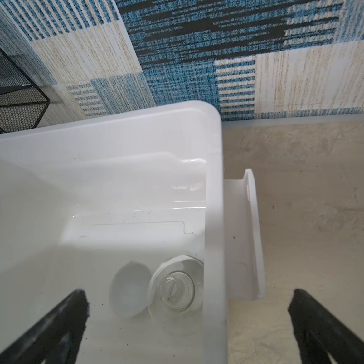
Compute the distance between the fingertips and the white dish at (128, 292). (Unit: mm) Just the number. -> 219
